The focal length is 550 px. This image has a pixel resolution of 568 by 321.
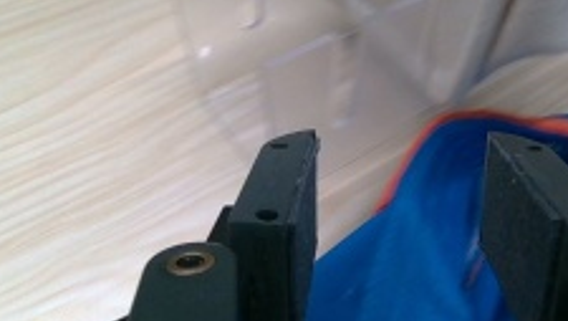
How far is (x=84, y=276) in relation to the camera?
0.20 meters

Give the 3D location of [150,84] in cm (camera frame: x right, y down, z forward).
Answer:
(-5.7, -3.3, 25.2)

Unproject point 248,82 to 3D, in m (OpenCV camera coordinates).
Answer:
(-0.015, -0.034, 0.245)

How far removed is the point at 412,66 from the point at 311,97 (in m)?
0.04

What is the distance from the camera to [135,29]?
276 millimetres

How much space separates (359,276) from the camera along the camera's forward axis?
0.15 m

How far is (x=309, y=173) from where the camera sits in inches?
4.03

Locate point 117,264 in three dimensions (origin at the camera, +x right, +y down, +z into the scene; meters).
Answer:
(-0.057, 0.036, 0.199)

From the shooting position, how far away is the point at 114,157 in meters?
0.23

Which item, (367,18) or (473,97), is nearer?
(367,18)

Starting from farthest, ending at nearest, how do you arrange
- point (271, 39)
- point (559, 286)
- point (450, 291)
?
point (271, 39) > point (450, 291) > point (559, 286)

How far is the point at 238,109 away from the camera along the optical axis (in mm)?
237

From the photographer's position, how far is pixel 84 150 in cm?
23.1

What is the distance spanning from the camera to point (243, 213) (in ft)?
0.28

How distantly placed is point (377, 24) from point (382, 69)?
0.02 meters

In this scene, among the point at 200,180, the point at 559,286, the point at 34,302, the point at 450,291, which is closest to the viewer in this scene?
the point at 559,286

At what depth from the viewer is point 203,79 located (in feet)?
0.77

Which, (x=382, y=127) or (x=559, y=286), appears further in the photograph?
(x=382, y=127)

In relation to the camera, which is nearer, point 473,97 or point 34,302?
point 34,302

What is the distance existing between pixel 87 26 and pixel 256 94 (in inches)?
3.78

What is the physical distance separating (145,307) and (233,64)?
6.99 inches

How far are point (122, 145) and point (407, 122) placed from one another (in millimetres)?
115

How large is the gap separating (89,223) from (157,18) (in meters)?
0.12
